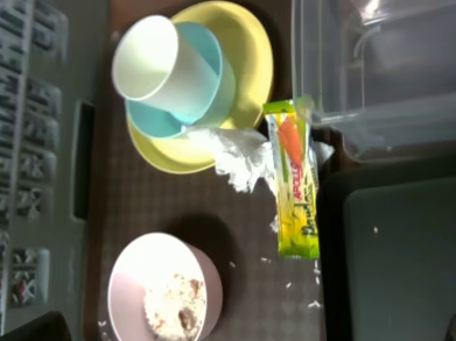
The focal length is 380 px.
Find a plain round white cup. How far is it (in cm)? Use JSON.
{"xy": [170, 87], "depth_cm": 32.5}
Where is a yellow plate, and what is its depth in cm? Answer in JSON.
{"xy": [174, 156], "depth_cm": 41.1}
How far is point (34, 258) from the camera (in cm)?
40.4
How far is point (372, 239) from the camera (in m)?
0.305
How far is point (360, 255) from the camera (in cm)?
30.9
